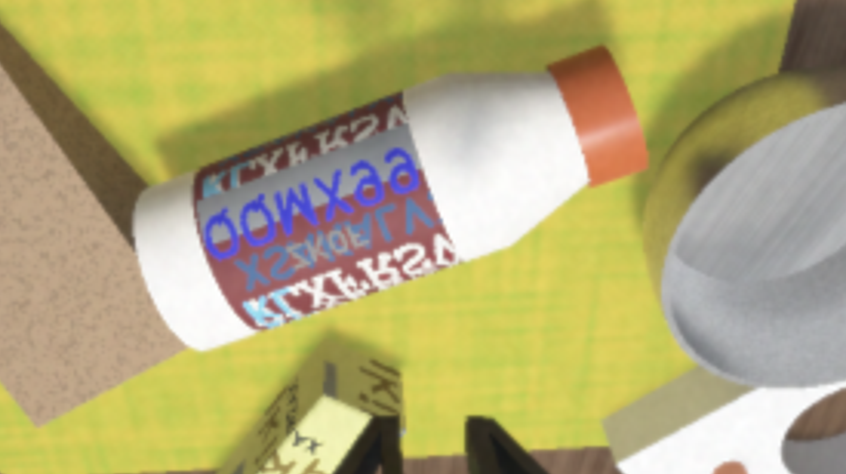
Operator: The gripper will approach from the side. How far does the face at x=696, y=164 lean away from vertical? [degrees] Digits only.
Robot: 4
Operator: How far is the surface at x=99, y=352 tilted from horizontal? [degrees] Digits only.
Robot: 16
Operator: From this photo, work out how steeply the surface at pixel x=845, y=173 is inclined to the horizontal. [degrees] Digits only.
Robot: 0
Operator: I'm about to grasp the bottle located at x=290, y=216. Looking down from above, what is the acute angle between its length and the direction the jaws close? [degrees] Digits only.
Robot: 23
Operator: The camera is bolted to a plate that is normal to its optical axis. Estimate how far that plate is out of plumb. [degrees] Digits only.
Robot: 56
